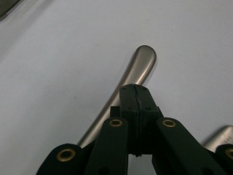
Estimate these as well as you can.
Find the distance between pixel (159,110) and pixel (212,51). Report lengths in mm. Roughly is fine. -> A straight line from pixel (159,110) to pixel (212,51) would be 96 mm long.
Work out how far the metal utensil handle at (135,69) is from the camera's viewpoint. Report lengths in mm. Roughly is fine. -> The metal utensil handle at (135,69) has a depth from the camera of 106 mm.
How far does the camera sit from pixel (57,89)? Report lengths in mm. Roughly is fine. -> The estimated depth of pixel (57,89) from the camera is 120 mm.
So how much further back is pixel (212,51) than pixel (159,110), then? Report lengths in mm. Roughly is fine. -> With pixel (159,110) set to zero depth, pixel (212,51) sits at 59 mm.
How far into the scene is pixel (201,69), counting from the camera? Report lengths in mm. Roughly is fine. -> The depth of pixel (201,69) is 126 mm.
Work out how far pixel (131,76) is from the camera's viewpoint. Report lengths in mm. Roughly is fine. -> The range from the camera to pixel (131,76) is 104 mm.
